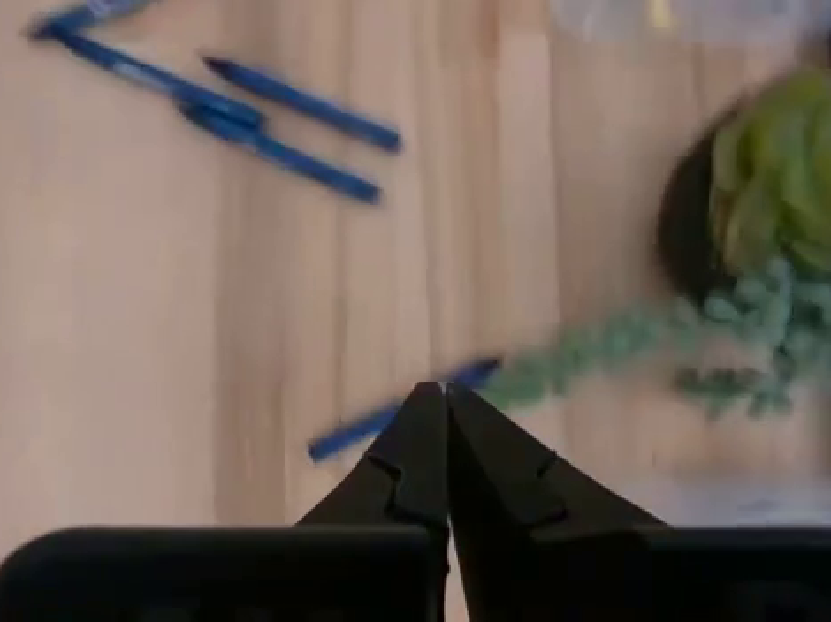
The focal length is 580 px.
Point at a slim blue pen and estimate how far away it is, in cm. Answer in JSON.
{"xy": [234, 133], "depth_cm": 23.1}
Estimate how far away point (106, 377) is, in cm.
22.6
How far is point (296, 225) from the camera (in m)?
0.235
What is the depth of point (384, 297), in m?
0.238
